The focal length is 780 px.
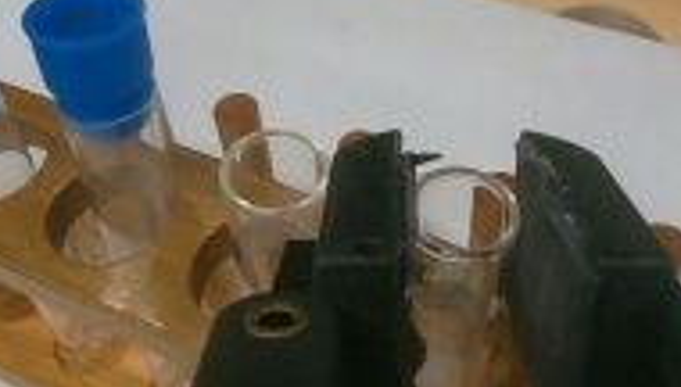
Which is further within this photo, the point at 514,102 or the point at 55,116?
the point at 514,102

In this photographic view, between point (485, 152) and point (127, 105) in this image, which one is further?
point (485, 152)

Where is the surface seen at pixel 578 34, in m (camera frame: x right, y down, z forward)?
(0.088, -0.059, 0.281)

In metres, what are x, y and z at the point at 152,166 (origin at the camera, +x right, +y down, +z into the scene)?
(-0.030, -0.004, 0.127)

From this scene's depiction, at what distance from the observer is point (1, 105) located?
133mm

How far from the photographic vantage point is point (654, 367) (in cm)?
7.3

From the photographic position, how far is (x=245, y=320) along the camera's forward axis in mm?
71

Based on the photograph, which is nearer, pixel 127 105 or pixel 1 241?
pixel 127 105

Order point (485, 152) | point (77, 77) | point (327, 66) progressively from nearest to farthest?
point (77, 77) → point (485, 152) → point (327, 66)

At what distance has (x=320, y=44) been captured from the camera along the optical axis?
0.29 metres

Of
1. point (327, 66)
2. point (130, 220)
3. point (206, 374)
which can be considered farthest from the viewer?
point (327, 66)

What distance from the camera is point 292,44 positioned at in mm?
289

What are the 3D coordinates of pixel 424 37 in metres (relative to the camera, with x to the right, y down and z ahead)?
(0.032, -0.058, 0.287)

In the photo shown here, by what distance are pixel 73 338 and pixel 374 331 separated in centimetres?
14.1

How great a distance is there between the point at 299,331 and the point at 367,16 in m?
0.24

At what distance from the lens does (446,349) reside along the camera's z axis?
9.1 centimetres

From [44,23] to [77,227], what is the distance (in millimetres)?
45

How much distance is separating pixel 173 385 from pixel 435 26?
0.17m

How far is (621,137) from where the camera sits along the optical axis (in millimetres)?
249

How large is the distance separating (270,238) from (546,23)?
0.22m

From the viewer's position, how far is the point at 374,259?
0.247ft

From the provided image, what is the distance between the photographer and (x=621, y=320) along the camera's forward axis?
0.07m

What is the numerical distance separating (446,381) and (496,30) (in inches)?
8.50
